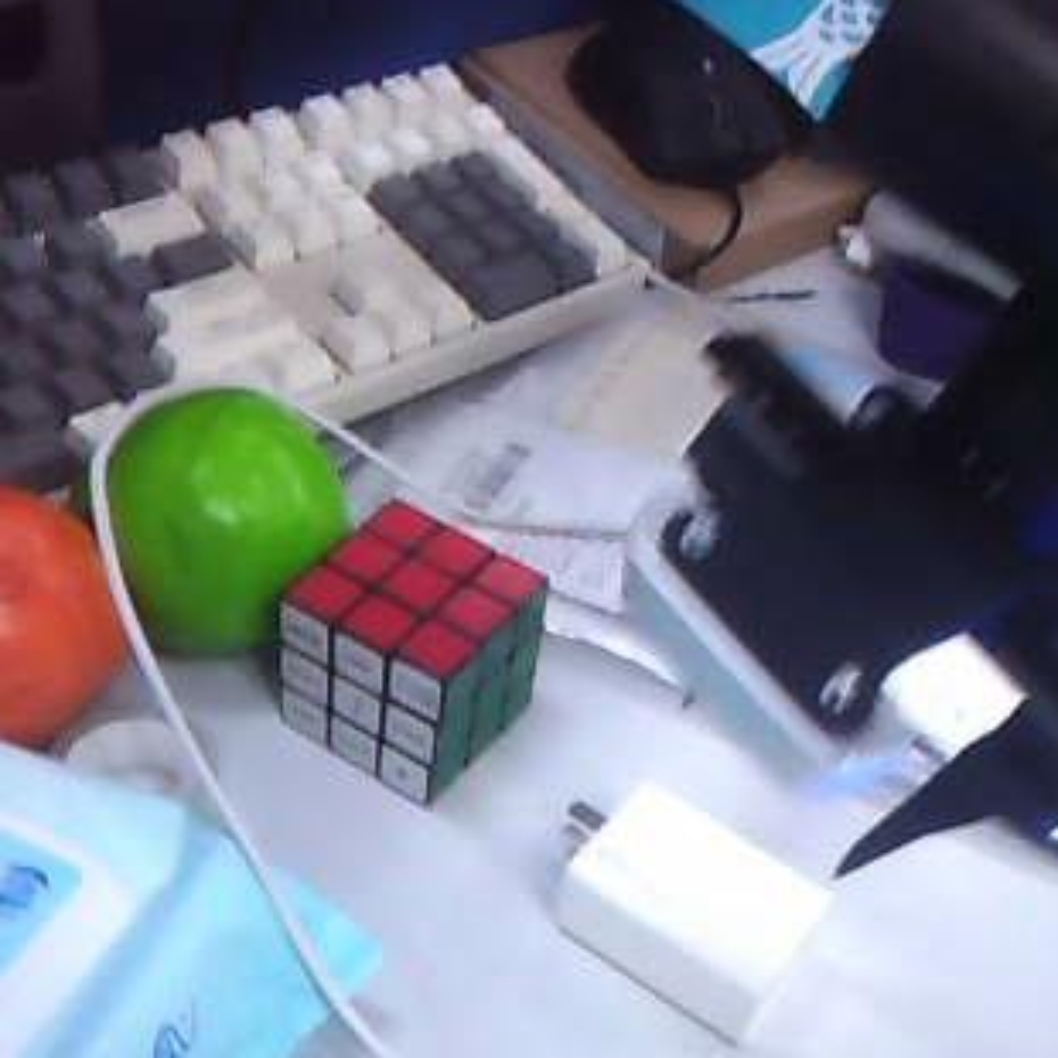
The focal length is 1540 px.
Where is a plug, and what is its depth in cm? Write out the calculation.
Position in the image: (667, 892)
Edges: (581, 842), (787, 970)
Span in pixels = sqrt((787 - 581)^2 + (970 - 842)^2) = 243 px
True span: about 7.0 cm
Distance from the camera = focal length * true span / span in pixels = 1540 * 7.0 / 243 = 44.4 cm
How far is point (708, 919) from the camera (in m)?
0.443
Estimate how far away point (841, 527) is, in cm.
34.2
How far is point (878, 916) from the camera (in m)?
0.491
